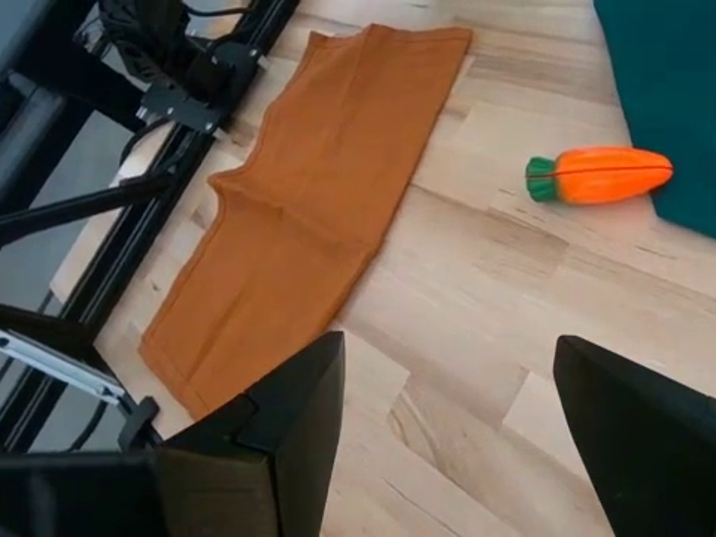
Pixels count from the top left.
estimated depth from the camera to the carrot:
301 mm
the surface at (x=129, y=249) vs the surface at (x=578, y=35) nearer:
the surface at (x=578, y=35)
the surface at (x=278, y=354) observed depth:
444 mm
